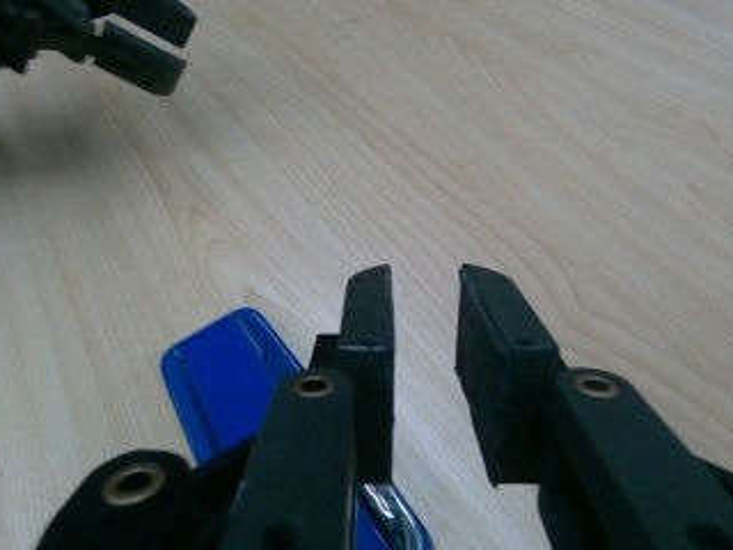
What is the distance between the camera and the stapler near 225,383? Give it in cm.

Depth: 20 centimeters.

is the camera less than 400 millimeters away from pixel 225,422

yes

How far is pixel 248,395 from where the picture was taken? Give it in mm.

It's roughly 196 millimeters from the lens.

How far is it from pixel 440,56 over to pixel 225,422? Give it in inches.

12 inches

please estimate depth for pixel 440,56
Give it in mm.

366 millimeters from the camera.

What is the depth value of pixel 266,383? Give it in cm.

20 centimeters, roughly.

